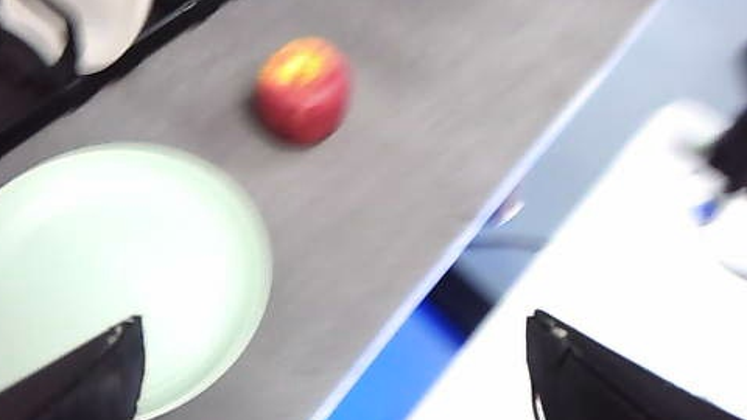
[request] Answer up or down. In the frame, which way is the apple from the green plate at column 112, row 232? Answer in JSON.
[reply] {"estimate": "up"}
[request] gripper moves left: farther from the apple? Answer in JSON.
[reply] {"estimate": false}
[request] Lateral avoidance of the green plate at column 112, row 232: which direction should the gripper move? Answer in JSON.
[reply] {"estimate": "right"}
